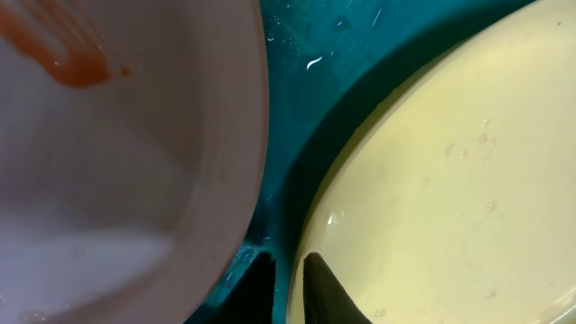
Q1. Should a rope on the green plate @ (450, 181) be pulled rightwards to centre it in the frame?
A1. no

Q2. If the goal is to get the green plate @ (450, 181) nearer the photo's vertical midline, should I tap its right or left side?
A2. right

